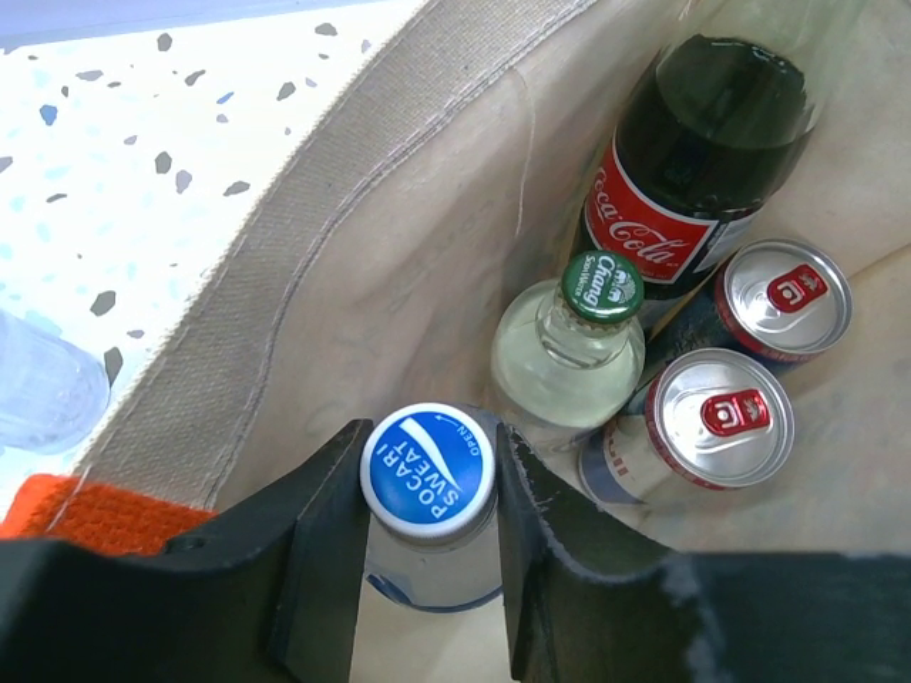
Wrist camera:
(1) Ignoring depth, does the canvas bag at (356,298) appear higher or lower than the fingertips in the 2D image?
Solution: higher
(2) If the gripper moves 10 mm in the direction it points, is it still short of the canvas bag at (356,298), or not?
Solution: yes
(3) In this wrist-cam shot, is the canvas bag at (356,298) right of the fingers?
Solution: no
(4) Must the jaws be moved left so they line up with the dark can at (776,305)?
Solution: no
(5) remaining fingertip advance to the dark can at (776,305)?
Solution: 7.5 cm
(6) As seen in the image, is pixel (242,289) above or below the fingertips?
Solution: above
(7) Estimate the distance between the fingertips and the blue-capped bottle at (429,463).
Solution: 3.1 cm
